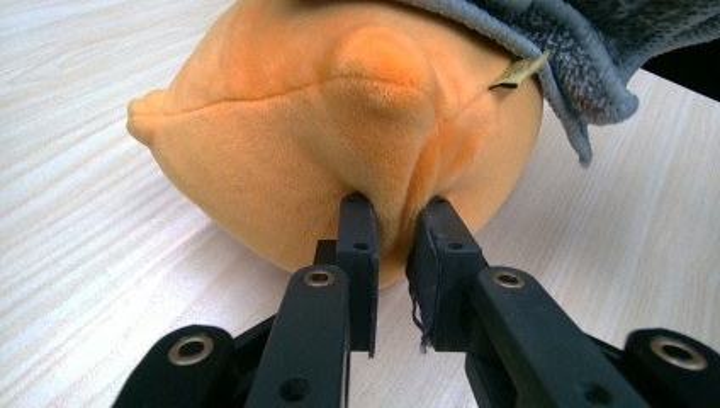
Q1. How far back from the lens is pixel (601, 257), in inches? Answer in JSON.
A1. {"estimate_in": 7.2}

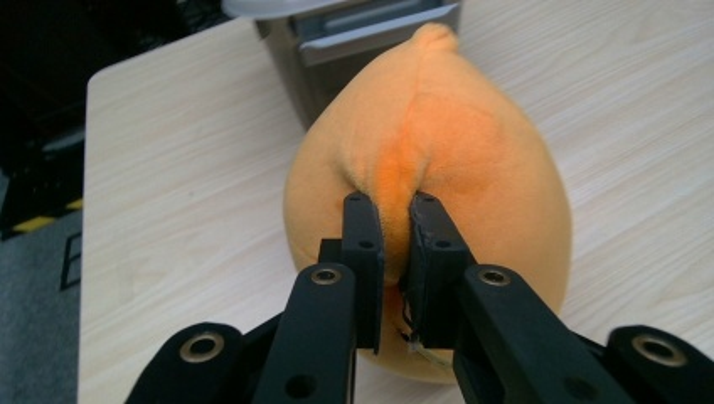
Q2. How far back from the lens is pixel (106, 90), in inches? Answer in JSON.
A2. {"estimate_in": 17.3}

